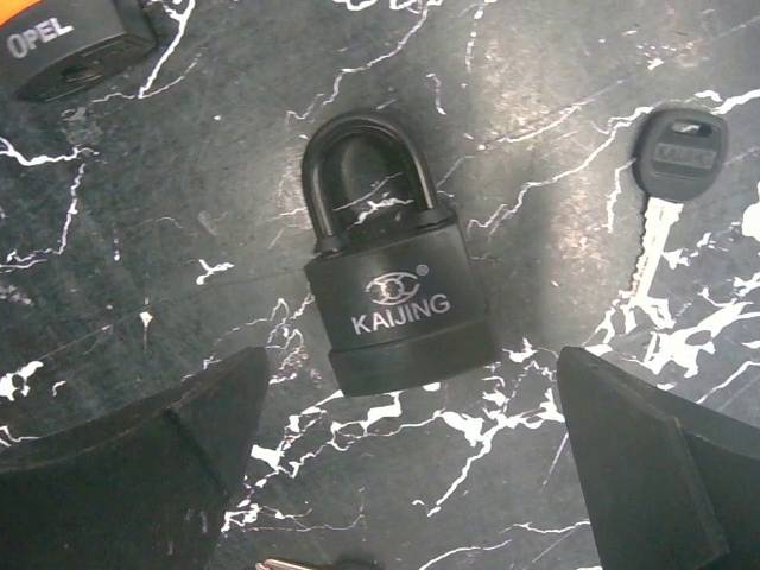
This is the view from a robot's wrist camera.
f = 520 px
Question: Which direction word would guide someone correctly about where the padlock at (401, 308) is relative to the key at (682, 145), left or right?
Answer: Left.

Question: Ranking the objects by how close they appear to the image's bottom edge, closest first, does the key at (682, 145) rank above the padlock?
Answer: No.

Question: Which side edge of the image is the key at (682, 145) not nearer to than the padlock, left or right?
Answer: Left.

Question: Starting a slow downward pan at the top of the picture, which would a viewer see before the other: the key at (682, 145) or the padlock?
Answer: The key.

